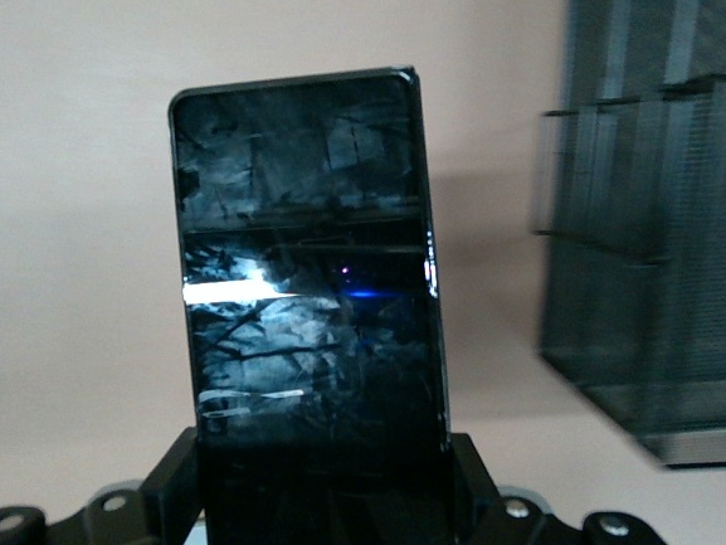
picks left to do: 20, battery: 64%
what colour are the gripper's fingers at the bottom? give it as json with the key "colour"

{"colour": "black"}

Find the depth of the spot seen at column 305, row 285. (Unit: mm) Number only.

141

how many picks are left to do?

20 picks

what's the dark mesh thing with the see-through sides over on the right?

it looks like a black wire mesh organizer or tray.

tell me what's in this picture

a smudged, shiny phone is held upright by a black gripper, with a dark mesh organizer off to the right on a pale surface.

